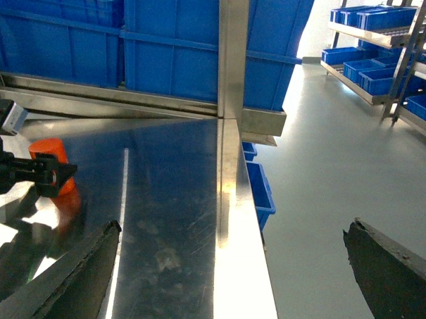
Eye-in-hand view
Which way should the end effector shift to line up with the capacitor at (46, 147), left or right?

The capacitor at (46, 147) is positioned to the gripper's left.

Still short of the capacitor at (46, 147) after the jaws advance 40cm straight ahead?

Nope

